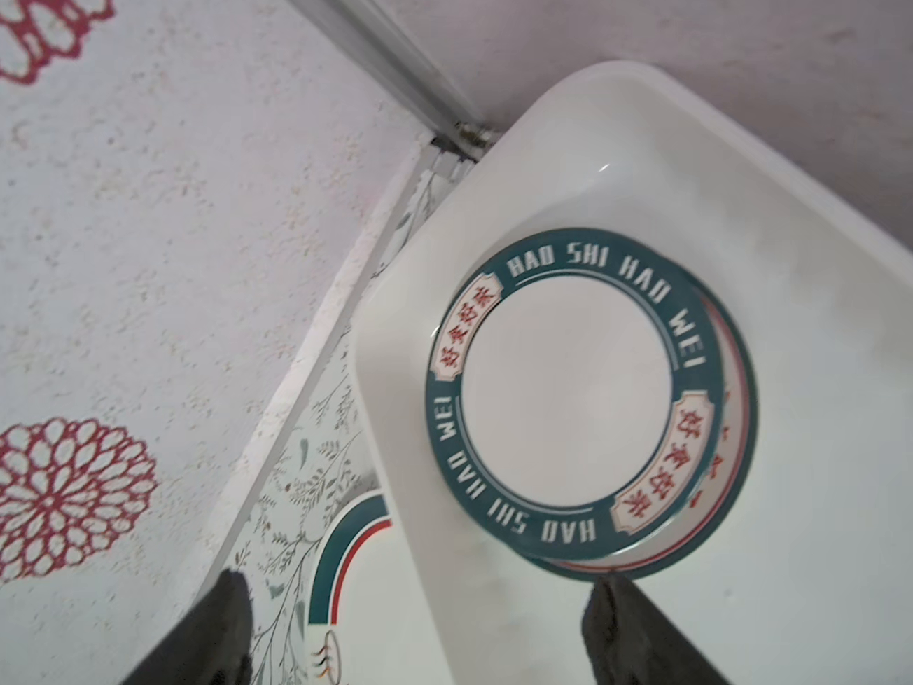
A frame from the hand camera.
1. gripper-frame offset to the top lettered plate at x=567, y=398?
Go 0.088 m right, 0.077 m down and 0.187 m forward.
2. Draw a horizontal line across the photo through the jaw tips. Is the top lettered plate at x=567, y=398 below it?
No.
